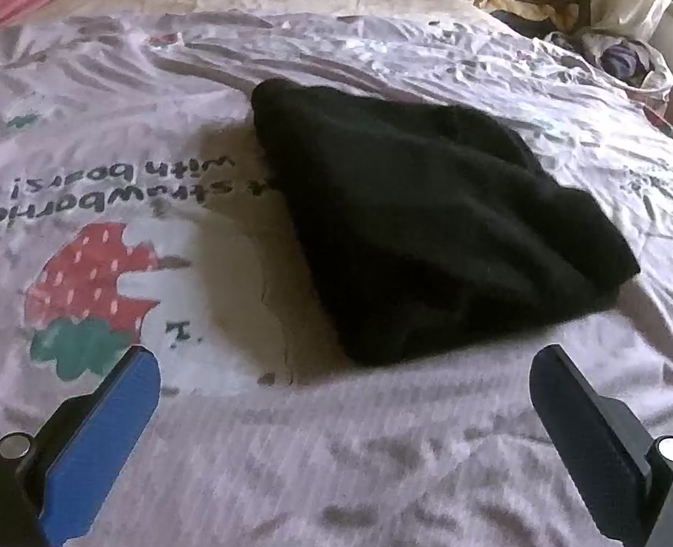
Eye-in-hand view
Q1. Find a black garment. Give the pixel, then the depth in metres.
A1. [440, 218], 0.24 metres

